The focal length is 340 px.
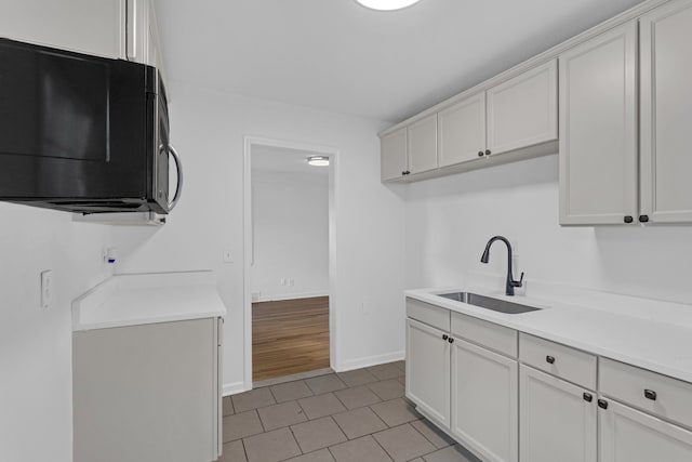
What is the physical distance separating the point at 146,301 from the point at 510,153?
2395 millimetres

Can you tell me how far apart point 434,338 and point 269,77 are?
216 centimetres

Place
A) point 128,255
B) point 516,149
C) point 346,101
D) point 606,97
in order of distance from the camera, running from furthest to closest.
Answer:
point 346,101, point 128,255, point 516,149, point 606,97

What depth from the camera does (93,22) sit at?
2.92 feet

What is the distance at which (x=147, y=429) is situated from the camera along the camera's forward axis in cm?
163

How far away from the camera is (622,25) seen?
157 cm

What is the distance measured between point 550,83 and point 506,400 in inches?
66.3

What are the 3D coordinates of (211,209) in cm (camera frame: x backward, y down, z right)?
(-272, -17, -107)

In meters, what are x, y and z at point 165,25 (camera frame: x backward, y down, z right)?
(-1.88, -1.13, -0.99)

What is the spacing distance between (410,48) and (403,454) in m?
2.41

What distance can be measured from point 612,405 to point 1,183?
6.23 feet

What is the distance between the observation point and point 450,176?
3025 mm

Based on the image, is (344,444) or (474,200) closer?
(344,444)

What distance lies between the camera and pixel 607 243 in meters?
1.93

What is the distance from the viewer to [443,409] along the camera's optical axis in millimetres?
2133

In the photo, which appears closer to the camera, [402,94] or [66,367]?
[66,367]

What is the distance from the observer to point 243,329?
2822 millimetres

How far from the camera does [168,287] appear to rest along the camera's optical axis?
99.9 inches

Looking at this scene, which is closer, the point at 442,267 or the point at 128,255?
the point at 128,255

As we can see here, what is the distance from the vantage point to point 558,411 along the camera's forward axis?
4.90 feet

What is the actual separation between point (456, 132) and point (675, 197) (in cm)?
134

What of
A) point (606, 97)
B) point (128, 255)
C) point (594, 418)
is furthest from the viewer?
point (128, 255)

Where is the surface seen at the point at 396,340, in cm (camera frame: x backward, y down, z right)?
(-350, 111, 51)
